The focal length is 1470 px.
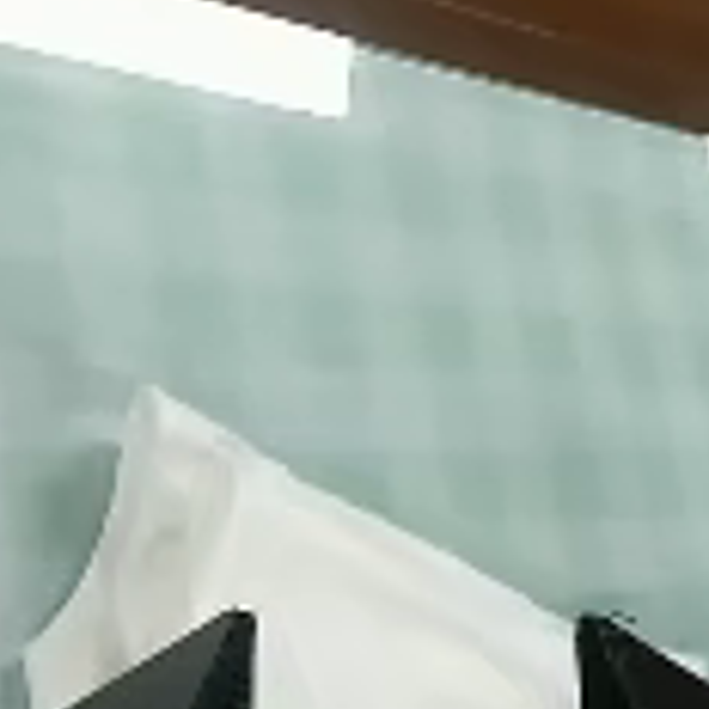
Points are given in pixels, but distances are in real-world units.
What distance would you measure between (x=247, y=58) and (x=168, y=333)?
0.504 feet

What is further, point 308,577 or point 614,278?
point 614,278

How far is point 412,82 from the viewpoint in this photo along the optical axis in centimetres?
76.0

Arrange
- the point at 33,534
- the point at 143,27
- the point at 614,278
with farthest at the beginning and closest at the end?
the point at 614,278 → the point at 143,27 → the point at 33,534

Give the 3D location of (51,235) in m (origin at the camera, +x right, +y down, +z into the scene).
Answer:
(-0.119, -0.047, 0.590)

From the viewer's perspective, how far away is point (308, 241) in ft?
2.228

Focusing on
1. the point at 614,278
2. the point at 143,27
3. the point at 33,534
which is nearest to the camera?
the point at 33,534

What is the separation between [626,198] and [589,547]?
0.740 ft

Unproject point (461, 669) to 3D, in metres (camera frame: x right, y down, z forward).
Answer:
(0.048, 0.142, 0.656)

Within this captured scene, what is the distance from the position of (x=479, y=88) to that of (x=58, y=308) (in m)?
0.307

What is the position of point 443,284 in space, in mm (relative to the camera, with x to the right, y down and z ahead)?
(44, -35, 730)

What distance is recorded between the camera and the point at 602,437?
774 millimetres

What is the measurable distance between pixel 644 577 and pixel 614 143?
10.33 inches

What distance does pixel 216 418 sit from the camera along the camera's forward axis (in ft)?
2.013

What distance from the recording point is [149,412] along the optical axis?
23.29 inches

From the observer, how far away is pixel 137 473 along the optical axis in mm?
579

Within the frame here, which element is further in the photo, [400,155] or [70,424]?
[400,155]

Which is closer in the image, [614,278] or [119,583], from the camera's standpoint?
[119,583]

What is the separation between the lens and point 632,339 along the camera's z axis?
81.9 cm

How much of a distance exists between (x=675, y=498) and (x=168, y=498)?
33.1cm

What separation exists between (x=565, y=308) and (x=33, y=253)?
12.38 inches

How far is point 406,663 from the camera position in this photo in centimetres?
63.6

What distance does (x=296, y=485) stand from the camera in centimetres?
62.9
